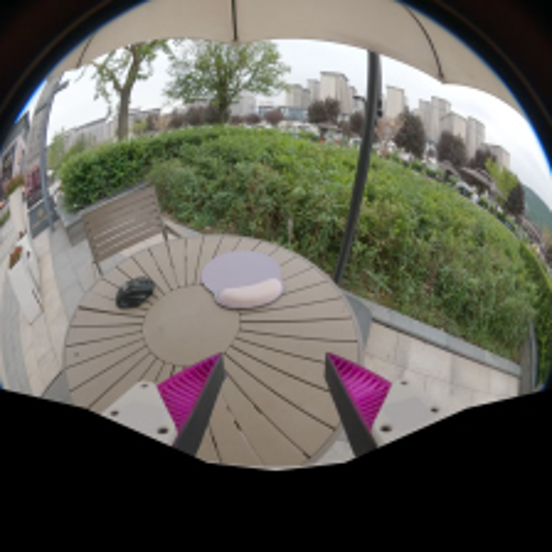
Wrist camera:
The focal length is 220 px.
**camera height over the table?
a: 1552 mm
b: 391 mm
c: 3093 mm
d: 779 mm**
b: 391 mm

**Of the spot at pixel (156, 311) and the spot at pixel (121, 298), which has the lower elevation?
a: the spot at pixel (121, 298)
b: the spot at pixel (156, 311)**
b: the spot at pixel (156, 311)

